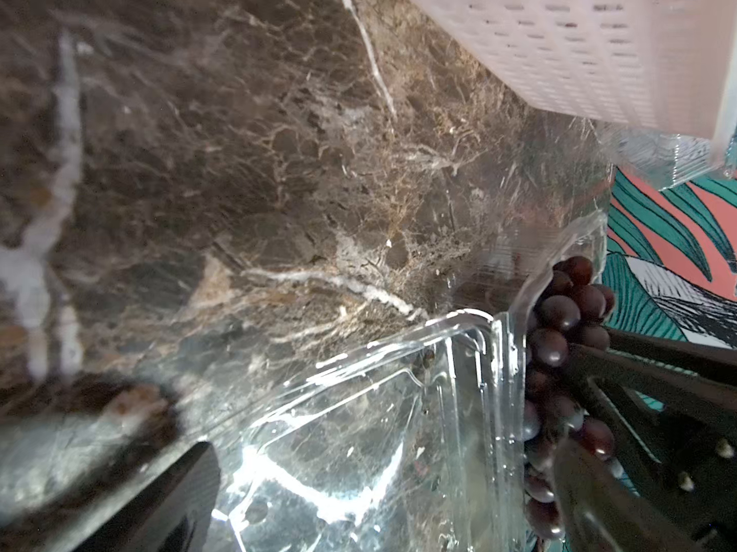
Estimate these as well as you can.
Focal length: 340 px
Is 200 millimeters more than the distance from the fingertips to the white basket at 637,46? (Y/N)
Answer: Y
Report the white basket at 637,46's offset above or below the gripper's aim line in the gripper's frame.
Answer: up 96 millimeters
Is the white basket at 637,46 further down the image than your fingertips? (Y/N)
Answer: N
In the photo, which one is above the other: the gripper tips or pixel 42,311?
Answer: pixel 42,311
